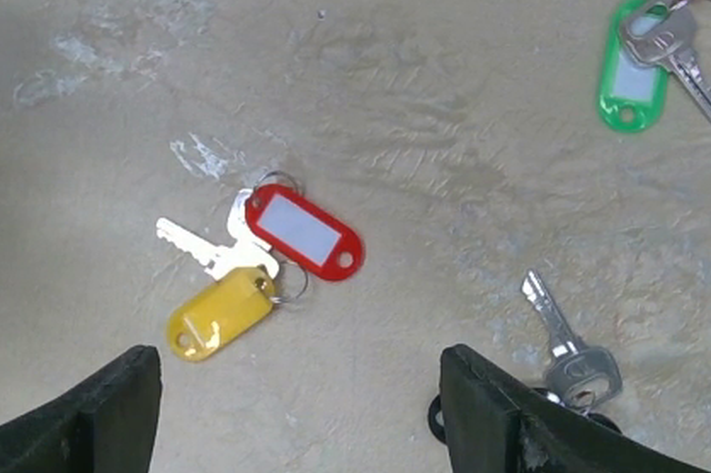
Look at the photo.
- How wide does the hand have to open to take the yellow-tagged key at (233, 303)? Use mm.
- 22 millimeters wide.
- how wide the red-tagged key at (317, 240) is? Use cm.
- Approximately 2.1 centimeters.
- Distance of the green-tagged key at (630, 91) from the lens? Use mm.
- Its depth is about 236 millimeters.
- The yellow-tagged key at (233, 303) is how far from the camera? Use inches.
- Maybe 10.0 inches.
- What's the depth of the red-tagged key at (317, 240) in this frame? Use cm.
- It's about 25.2 centimeters away.
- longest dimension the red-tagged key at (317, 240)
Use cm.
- It's 4.9 centimeters long.
